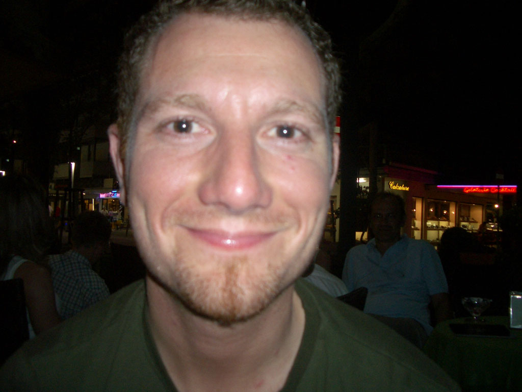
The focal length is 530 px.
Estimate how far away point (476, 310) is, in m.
2.026
